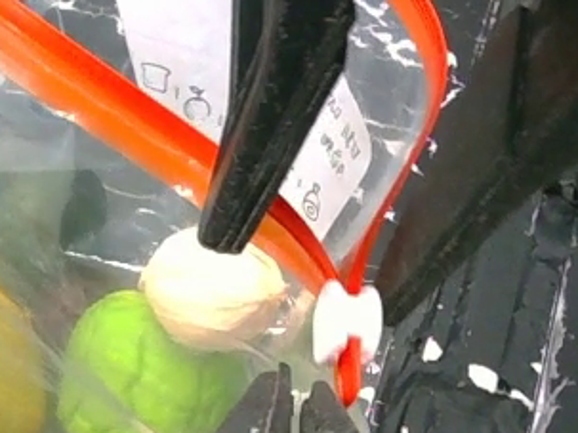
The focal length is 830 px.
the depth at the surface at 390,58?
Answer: 50.7 cm
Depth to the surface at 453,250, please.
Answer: 14.8 cm
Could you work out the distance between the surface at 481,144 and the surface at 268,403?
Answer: 6.0 cm
